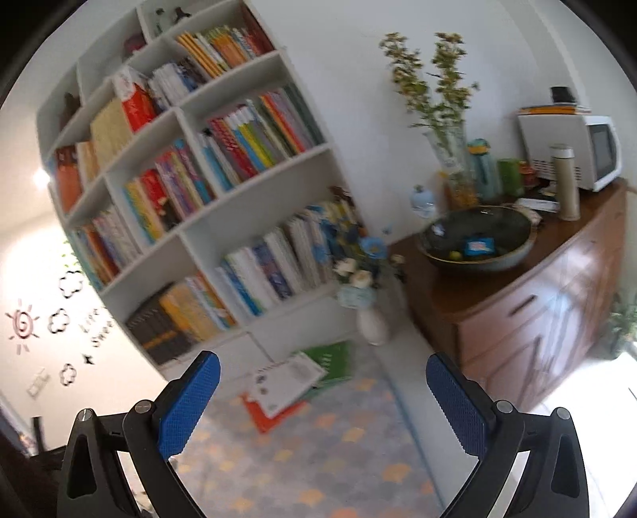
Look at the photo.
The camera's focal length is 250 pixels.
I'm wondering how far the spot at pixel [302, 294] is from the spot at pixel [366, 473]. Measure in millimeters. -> 564 millimeters
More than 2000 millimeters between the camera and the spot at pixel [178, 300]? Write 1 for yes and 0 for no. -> 0
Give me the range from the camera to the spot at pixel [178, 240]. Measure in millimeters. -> 803 millimeters
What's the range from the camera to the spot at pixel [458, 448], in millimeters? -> 348 millimeters
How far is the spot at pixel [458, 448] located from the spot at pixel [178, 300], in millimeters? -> 908 millimeters
